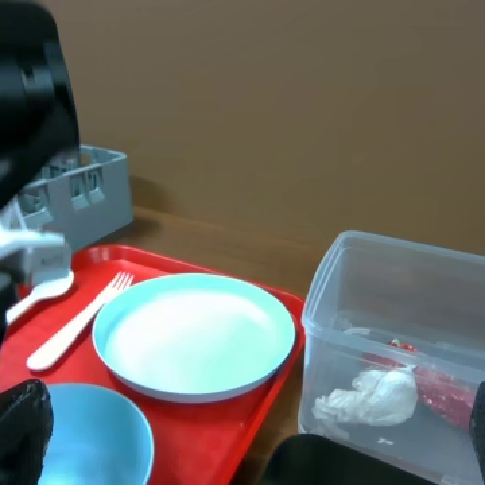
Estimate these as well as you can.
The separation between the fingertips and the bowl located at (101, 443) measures 23.8 cm.
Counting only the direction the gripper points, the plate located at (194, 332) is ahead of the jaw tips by 27.5 cm.
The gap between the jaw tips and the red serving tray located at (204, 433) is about 24.9 cm.
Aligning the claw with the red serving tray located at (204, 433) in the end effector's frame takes 4.3 cm to the left and 18.8 cm down.
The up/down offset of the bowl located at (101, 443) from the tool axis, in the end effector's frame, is 16.8 cm down.
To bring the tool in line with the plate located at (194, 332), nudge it left.
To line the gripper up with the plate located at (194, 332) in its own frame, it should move 6.6 cm to the left and 18.3 cm down.
